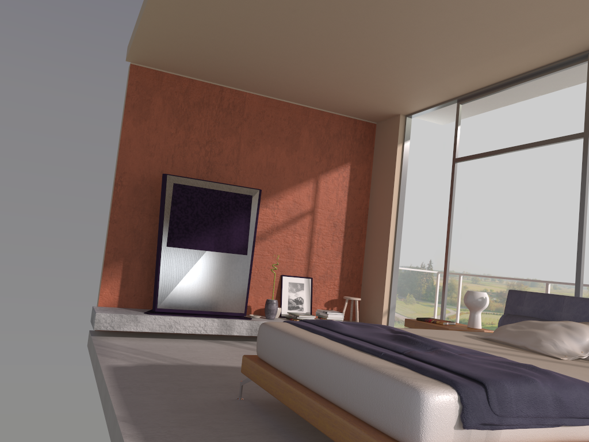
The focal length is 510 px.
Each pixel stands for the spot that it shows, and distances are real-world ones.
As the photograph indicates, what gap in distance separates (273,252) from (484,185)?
18.3 meters

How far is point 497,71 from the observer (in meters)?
5.23

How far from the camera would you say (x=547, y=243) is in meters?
21.8

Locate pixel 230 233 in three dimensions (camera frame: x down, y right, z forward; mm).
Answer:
(147, -762, 6063)

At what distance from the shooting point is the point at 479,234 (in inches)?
889

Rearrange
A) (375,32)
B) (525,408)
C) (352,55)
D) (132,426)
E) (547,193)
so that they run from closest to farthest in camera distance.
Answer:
(525,408)
(132,426)
(375,32)
(352,55)
(547,193)

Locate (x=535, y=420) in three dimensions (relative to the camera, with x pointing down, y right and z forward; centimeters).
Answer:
(85, 102, 216)

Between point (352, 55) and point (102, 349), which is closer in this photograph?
point (102, 349)

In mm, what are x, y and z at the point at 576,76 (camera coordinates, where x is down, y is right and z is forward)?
(-1464, 2855, 5162)

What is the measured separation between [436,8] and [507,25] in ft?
2.15

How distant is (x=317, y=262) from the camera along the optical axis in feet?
23.0

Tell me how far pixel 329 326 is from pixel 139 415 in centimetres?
130

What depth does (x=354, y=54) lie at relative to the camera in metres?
5.20

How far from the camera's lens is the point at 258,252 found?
262 inches

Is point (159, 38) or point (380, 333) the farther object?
point (159, 38)

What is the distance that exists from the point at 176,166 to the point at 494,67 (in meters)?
3.74

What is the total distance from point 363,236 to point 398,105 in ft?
6.21

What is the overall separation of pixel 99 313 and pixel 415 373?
4.00m

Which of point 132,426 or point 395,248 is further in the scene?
point 395,248

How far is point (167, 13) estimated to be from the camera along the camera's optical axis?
4718 mm

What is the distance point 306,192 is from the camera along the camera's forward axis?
698 cm

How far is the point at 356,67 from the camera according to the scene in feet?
18.1

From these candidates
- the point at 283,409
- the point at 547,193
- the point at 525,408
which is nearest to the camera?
the point at 525,408
